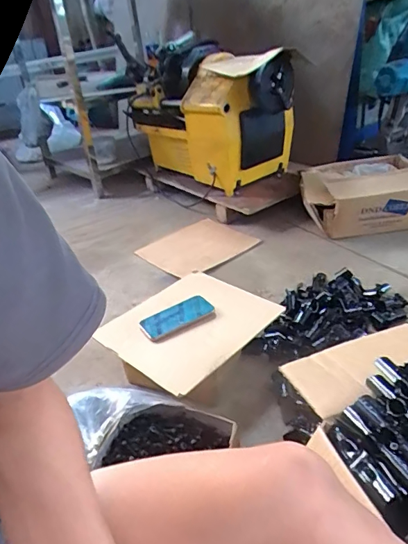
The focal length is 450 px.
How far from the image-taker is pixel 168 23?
2.126 meters

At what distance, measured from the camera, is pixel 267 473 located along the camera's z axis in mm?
409

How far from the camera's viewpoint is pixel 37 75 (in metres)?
2.228

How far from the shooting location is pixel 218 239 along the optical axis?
4.973 feet

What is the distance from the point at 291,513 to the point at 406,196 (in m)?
1.105

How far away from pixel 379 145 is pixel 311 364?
139.3cm

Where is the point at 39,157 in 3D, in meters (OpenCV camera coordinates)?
(-0.810, -0.565, 2.206)

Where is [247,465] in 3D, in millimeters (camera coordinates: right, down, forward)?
(41, 181, 418)

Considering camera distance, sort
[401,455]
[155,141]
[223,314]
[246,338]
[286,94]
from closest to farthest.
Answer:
1. [401,455]
2. [246,338]
3. [223,314]
4. [286,94]
5. [155,141]

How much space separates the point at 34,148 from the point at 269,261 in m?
1.489

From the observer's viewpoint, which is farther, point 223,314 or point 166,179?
point 166,179

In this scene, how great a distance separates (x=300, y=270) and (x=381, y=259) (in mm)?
219

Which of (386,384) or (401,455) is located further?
(386,384)

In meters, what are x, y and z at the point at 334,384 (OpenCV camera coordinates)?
(0.197, 0.171, 0.674)

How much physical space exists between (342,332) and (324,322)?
0.152 ft

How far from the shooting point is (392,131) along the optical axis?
1.661m

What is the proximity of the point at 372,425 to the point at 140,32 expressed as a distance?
2277mm

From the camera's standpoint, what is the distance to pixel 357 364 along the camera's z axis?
0.703m

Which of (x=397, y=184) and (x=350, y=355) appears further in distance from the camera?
(x=397, y=184)

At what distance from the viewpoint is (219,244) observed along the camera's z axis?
149.9 cm

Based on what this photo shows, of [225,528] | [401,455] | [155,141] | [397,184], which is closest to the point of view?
[225,528]

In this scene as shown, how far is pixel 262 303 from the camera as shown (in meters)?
0.940

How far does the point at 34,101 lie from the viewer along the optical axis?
2113mm
